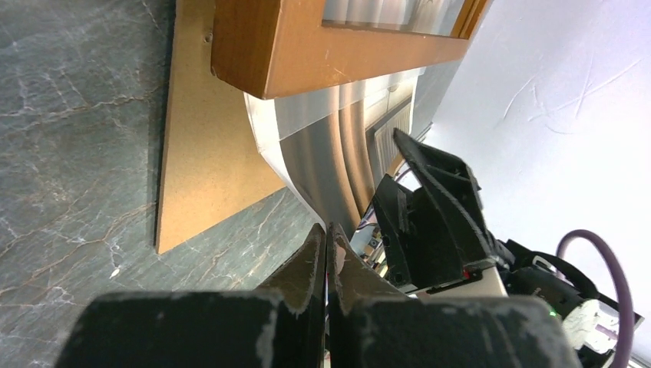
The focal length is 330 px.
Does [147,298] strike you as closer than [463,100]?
Yes

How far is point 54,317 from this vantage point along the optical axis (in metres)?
0.136

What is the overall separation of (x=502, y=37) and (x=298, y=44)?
2.337 ft

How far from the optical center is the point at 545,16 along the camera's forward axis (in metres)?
0.614

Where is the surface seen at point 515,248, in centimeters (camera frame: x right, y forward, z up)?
(19.7, 35.2, -6.8)

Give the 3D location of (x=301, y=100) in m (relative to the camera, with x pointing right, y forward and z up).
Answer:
(-0.014, 0.162, 0.041)

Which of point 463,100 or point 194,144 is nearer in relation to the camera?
point 194,144

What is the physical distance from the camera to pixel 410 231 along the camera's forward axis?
29.3 centimetres

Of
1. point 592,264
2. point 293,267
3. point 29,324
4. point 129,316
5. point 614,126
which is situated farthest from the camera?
point 592,264

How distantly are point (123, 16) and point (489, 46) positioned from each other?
74.2 centimetres

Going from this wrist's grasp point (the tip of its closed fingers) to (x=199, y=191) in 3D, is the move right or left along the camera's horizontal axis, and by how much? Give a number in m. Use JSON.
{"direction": "left", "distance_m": 0.064}

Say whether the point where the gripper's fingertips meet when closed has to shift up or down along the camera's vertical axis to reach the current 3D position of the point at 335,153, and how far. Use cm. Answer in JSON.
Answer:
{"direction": "up", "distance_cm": 3.7}

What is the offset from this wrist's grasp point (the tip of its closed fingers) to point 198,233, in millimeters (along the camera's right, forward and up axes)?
(-73, 39, -9)

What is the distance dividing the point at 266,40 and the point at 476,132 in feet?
2.552

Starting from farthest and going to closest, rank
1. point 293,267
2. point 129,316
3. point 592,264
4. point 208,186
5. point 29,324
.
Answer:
point 592,264 → point 208,186 → point 29,324 → point 293,267 → point 129,316

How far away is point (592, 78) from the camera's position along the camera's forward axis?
2.035ft

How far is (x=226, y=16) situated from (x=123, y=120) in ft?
0.168

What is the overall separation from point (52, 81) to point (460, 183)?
0.262m

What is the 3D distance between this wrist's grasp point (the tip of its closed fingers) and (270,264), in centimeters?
21.4

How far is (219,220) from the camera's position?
7.86 inches

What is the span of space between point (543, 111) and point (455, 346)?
2.630 ft

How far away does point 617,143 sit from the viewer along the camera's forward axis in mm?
644

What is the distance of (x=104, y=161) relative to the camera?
0.383ft

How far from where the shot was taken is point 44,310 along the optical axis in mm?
130

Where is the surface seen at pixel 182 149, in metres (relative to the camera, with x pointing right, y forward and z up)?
(-0.064, 0.142, 0.015)

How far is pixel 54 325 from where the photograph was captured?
139 mm

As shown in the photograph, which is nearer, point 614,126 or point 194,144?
point 194,144
